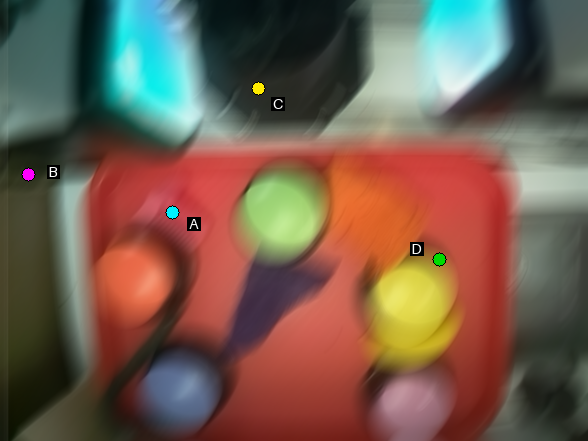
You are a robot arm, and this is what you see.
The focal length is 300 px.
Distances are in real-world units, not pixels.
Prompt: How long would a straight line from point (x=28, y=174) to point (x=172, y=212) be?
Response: 16.2 cm.

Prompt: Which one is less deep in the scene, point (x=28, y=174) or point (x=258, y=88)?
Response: Point (x=258, y=88).

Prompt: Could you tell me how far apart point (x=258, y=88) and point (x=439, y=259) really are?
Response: 22.1 cm.

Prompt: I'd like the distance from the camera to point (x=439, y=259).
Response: 28.5 cm.

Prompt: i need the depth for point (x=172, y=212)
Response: 27.1 cm.

